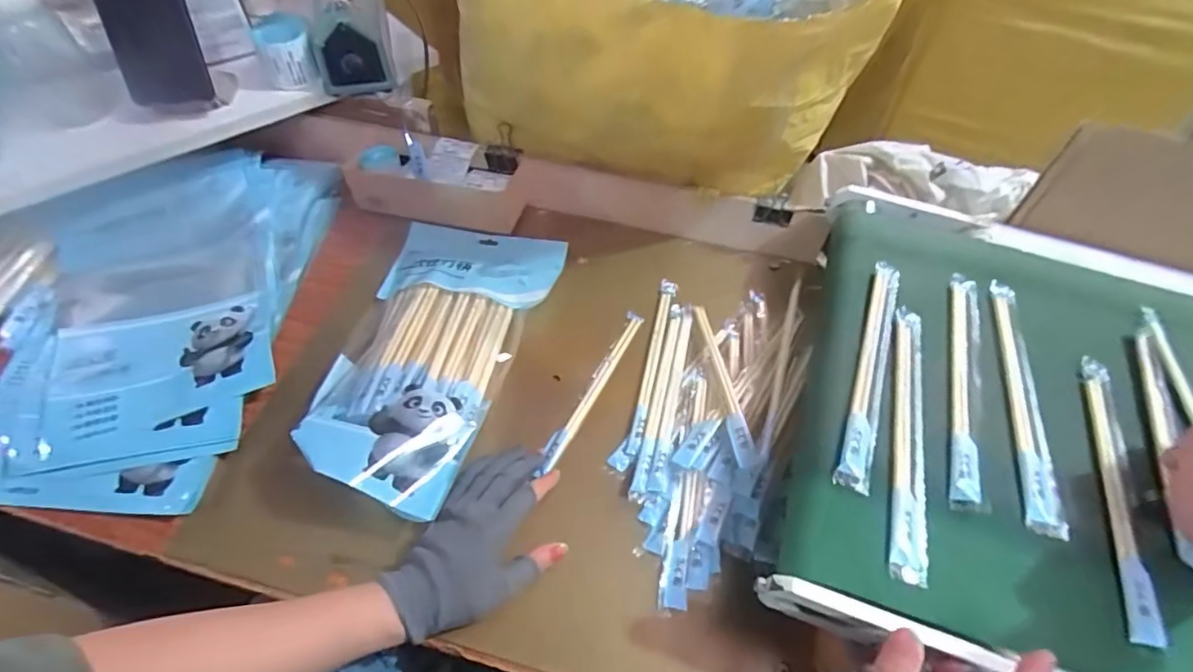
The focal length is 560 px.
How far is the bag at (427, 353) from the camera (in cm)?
55.9
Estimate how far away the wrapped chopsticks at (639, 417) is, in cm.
58.6
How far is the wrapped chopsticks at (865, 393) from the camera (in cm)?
45.6
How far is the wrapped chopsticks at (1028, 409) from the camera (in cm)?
44.1
